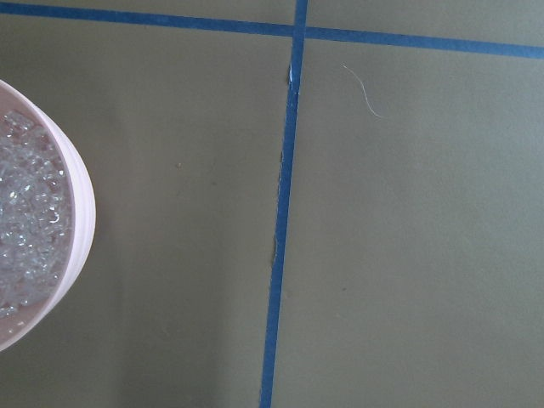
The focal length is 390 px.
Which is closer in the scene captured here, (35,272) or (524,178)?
(35,272)

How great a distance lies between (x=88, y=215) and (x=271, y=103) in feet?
0.573

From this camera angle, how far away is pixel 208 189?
0.347 meters

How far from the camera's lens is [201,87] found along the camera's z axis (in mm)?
346

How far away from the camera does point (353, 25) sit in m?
0.344

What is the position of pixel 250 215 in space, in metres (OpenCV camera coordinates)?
(-0.020, 0.011, 0.347)

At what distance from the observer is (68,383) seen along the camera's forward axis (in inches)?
13.76

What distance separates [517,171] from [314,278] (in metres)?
0.200

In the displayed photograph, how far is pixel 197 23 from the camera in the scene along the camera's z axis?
0.345 metres

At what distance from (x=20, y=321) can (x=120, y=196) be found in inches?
4.84

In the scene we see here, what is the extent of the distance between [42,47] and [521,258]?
0.463 m

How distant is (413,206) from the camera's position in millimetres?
345

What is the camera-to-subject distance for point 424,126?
34.4 centimetres

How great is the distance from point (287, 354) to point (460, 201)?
0.203 metres

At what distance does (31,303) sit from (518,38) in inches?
18.40

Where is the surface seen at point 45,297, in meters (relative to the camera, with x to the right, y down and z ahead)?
(-0.181, 0.076, 0.313)

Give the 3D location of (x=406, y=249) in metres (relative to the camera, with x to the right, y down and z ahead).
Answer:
(0.117, 0.041, 0.345)

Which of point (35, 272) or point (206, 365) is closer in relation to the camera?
point (35, 272)

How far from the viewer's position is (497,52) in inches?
13.45

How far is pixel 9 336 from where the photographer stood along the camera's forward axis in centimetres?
27.7
